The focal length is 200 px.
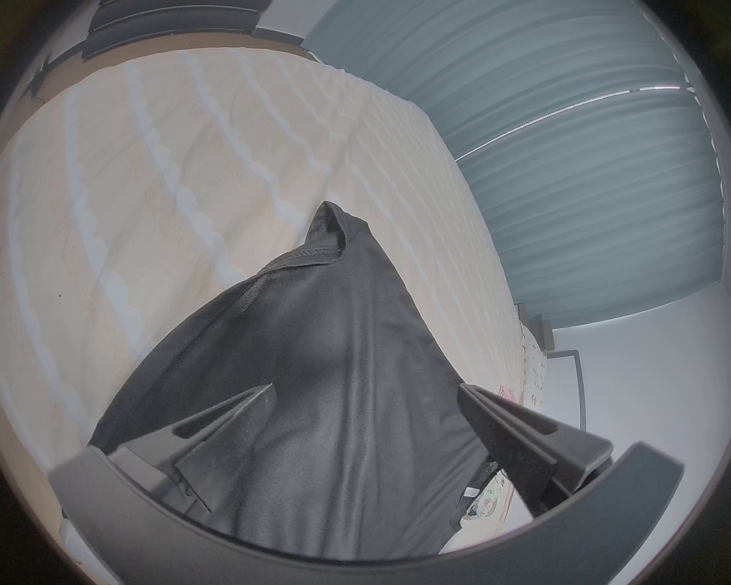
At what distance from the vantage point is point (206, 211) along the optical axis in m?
0.119

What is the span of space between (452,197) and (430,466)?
0.706 metres

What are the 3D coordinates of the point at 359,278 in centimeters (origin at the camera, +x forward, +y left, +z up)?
(19.6, 0.4, 1.3)

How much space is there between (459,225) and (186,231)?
24.34 inches

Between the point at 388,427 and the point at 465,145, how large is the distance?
5.001 ft

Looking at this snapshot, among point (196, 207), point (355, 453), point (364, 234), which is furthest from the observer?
point (364, 234)

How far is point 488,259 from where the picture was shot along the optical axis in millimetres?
754

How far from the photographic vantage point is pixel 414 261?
30.2 centimetres

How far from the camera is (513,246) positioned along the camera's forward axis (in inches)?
49.71

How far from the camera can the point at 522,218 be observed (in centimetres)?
111.4

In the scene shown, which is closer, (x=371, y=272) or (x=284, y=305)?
(x=284, y=305)

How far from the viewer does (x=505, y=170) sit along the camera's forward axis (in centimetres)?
99.4

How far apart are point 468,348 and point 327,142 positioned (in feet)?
1.506

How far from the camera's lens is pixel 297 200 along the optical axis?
0.575ft

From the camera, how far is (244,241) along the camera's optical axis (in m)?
0.136

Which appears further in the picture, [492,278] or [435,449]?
[492,278]

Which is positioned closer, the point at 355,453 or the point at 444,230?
the point at 355,453

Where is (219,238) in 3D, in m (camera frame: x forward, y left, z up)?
(0.123, 0.107, 0.040)

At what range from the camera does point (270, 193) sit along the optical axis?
0.156 metres

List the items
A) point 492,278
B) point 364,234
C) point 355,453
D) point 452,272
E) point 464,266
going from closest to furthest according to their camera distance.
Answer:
point 355,453
point 364,234
point 452,272
point 464,266
point 492,278

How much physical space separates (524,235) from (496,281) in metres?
0.787

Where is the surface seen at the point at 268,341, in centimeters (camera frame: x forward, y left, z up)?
(12.6, 6.6, -3.4)

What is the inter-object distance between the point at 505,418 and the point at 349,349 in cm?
13.6
